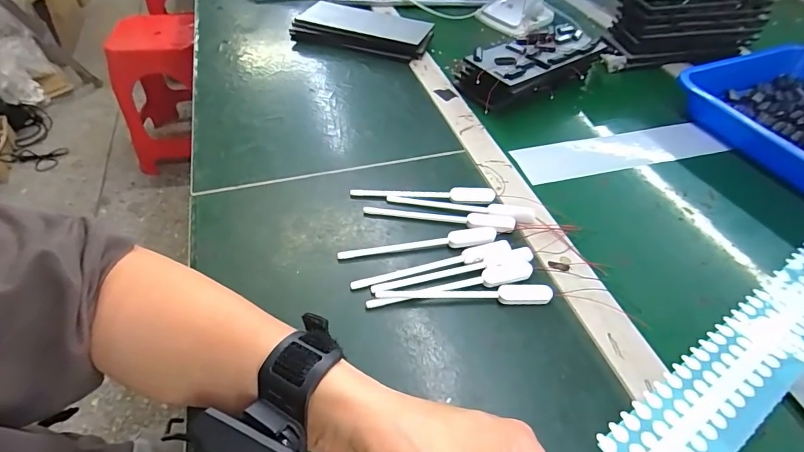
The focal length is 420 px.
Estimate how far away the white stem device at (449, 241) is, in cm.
37.9
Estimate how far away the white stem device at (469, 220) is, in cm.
40.0
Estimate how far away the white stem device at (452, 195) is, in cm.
42.7
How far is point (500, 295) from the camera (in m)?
0.342
